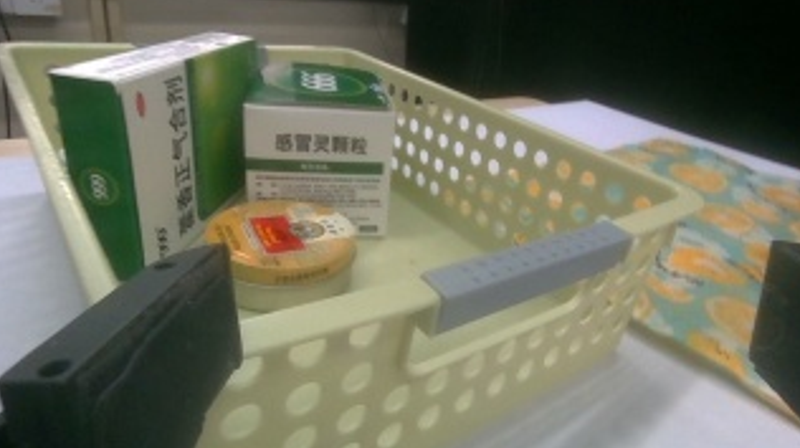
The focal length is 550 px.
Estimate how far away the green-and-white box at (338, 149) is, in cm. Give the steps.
Physical size: about 7.3 cm
Edges: (246, 142), (390, 153)
Size in the image = sqrt((390 - 246)^2 + (153 - 142)^2) = 144 px
Depth = focal length * physical size / size in the image = 550 * 7.3 / 144 = 27.9 cm
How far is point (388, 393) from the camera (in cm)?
15.4
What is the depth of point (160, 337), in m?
0.067
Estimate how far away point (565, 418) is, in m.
0.216
